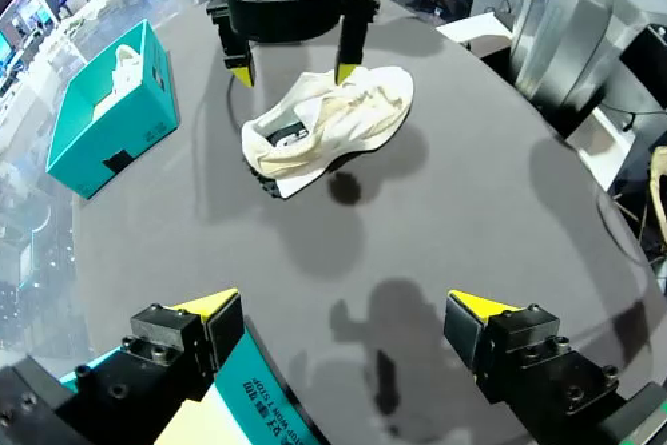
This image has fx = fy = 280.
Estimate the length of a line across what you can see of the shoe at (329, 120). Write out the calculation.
Real size ≈ 12.6 cm
Edges: (304, 74), (347, 153)
Size in pixels = √((347 - 304)² + (153 - 74)²) = 90 px
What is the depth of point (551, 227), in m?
0.363
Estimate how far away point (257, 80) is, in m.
0.515
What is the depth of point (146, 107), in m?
0.395
